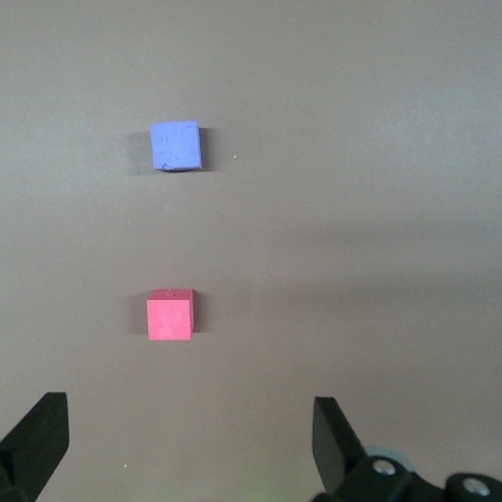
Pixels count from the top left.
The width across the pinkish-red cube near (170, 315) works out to 67 mm.
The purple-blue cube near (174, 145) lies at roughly 544 mm from the camera.
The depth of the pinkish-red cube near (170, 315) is 585 mm.
